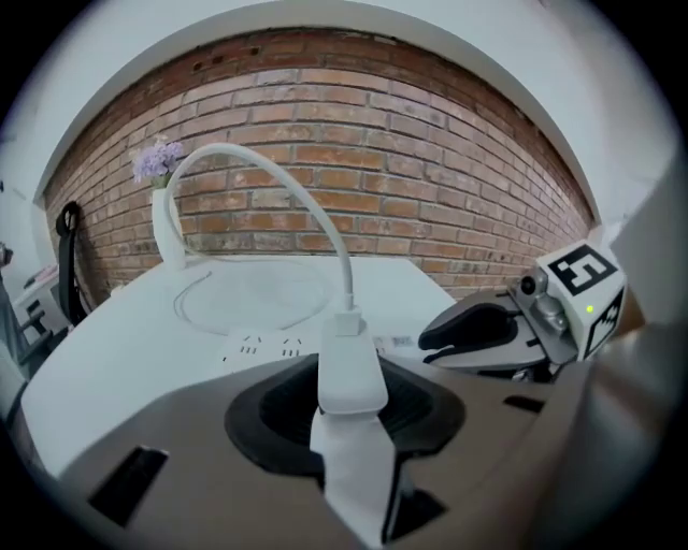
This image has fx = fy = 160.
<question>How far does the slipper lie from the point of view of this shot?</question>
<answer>can't see any slipper</answer>
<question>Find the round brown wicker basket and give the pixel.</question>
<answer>not in this picture</answer>
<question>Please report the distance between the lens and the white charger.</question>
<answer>84 millimeters</answer>
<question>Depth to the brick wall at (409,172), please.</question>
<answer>403 millimeters</answer>
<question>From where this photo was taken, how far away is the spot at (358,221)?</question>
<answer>453 millimeters</answer>
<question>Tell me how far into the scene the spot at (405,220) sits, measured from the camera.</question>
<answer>466 millimeters</answer>
